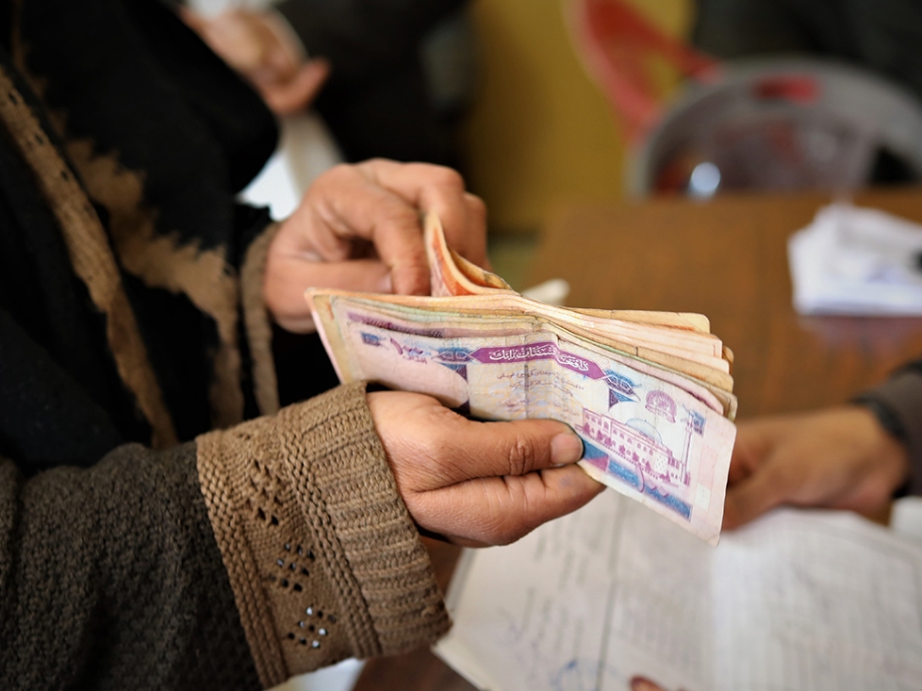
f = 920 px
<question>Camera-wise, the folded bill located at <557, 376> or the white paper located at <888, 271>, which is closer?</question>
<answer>The folded bill is in front.</answer>
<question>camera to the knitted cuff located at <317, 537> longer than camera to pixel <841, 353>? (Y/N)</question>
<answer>N</answer>
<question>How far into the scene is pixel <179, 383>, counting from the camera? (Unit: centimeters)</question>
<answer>43.1 cm, roughly.</answer>
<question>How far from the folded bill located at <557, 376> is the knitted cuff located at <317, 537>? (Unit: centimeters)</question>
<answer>About 10.1 cm.</answer>
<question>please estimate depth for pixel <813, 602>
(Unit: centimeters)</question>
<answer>It's roughly 42.6 cm from the lens.</answer>
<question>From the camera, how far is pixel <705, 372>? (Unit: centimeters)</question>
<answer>Depth: 27.9 cm.</answer>
